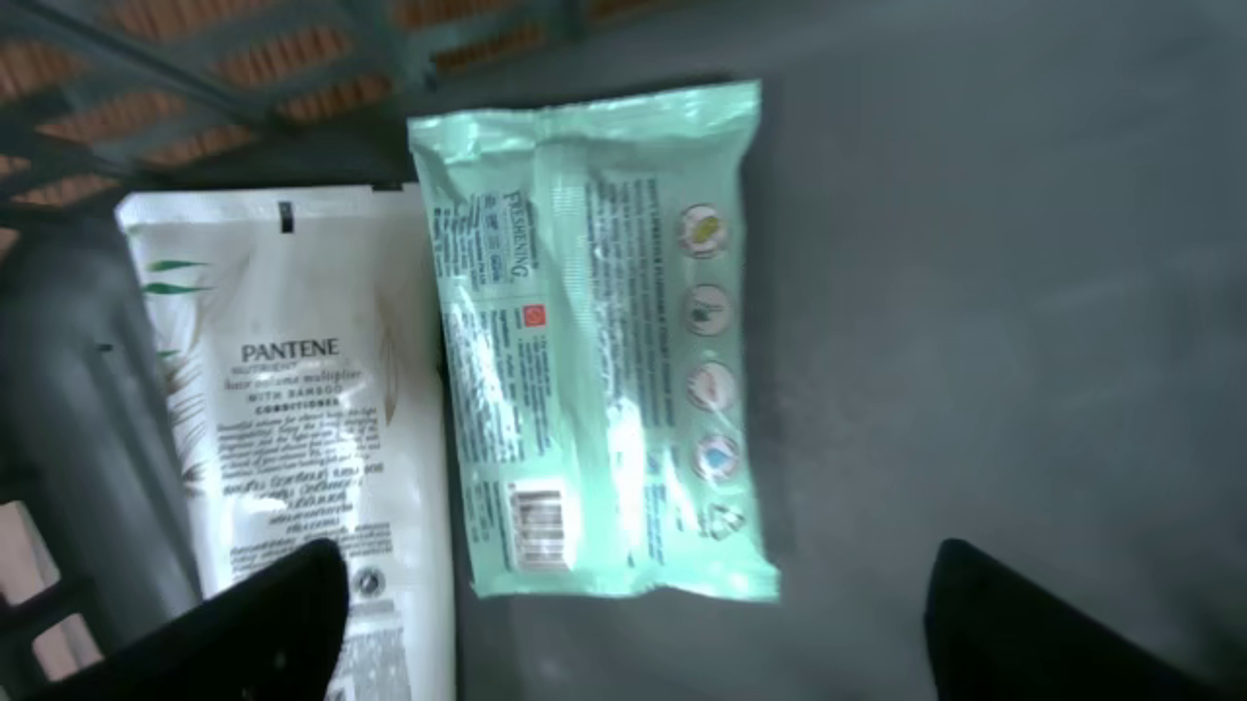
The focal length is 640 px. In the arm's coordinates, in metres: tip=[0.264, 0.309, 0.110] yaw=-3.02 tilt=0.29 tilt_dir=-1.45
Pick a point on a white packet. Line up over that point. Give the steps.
White packet: pixel (283, 271)
Going straight down, the gripper lands at: (622, 441)
Offset right in the picture ≈ -0.085 m
Offset up in the picture ≈ 0.042 m
Picture right, in the arm's axes = (cos(yaw), sin(yaw)) = (cos(-3.02), sin(-3.02)) = (-0.993, -0.121)
Picture up, in the arm's axes = (-sin(yaw), cos(yaw)) = (0.121, -0.993)
Move = offset right × picture right + offset up × picture up = -0.085 × (-0.993, -0.121) + 0.042 × (0.121, -0.993) = (0.089, -0.031) m
Target = tip + move = (0.264, 0.309) + (0.089, -0.031) = (0.353, 0.278) m
Distance to move = √(0.089² + (-0.031)²) = 0.094 m
Lined up to begin with (within 0.02 m)? 0.094 ≥ 0.02, so no
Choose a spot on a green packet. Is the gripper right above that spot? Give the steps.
Green packet: pixel (587, 217)
Going straight down, the gripper lands at: (622, 441)
Offset right in the picture ≈ -0.009 m
Offset up in the picture ≈ 0.056 m
Picture right, in the arm's axes = (cos(yaw), sin(yaw)) = (cos(-3.02), sin(-3.02)) = (-0.993, -0.121)
Picture up, in the arm's axes = (-sin(yaw), cos(yaw)) = (0.121, -0.993)
Move = offset right × picture right + offset up × picture up = -0.009 × (-0.993, -0.121) + 0.056 × (0.121, -0.993) = (0.016, -0.055) m
Target = tip + move = (0.264, 0.309) + (0.016, -0.055) = (0.280, 0.254) m
Distance to move = √(0.016² + (-0.055)²) = 0.057 m
Lined up (within 0.02 m)? 0.057 ≥ 0.02, so no
